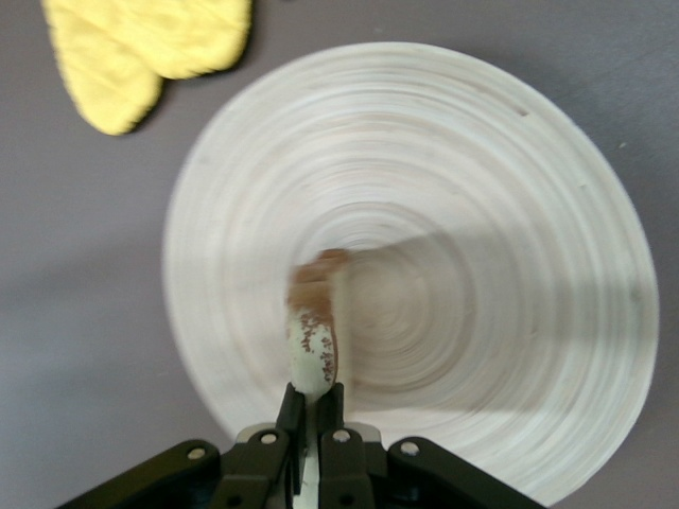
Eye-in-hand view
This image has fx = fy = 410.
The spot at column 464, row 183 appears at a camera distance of 22.9 cm.
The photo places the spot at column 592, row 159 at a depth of 18.6 cm.
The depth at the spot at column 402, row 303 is 27.4 cm.
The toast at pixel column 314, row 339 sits 14.1 cm from the camera.
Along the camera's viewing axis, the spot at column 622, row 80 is 21.1 cm out.
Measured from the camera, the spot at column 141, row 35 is 29.2 cm away.
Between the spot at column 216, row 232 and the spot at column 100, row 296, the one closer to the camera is the spot at column 216, row 232.
